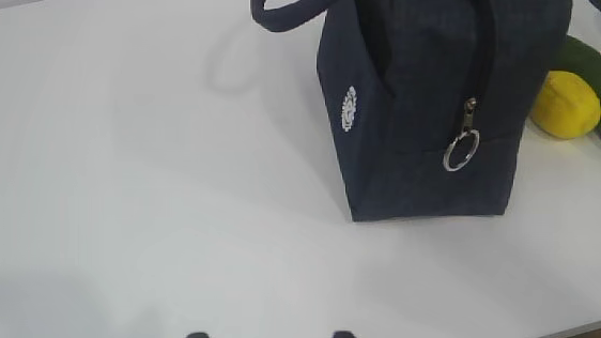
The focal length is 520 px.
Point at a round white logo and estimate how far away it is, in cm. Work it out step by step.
Position in the image: (350, 98)
Edge pixels: (345, 132), (352, 87)
Size in pixels = sqrt((352 - 345)^2 + (132 - 87)^2) = 46 px
Actual size ≈ 3.4 cm
Distance = focal length * actual size / size in pixels = 520 * 3.4 / 46 = 38.4 cm
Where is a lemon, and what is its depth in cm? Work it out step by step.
Position in the image: (566, 111)
Edge pixels: (555, 136), (582, 79)
Size in pixels = sqrt((582 - 555)^2 + (136 - 79)^2) = 63 px
Actual size ≈ 5.2 cm
Distance = focal length * actual size / size in pixels = 520 * 5.2 / 63 = 42.9 cm
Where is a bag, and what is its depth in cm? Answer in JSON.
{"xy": [433, 76], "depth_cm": 30.8}
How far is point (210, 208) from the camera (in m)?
0.443
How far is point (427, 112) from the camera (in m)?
0.326
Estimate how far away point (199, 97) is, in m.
0.529
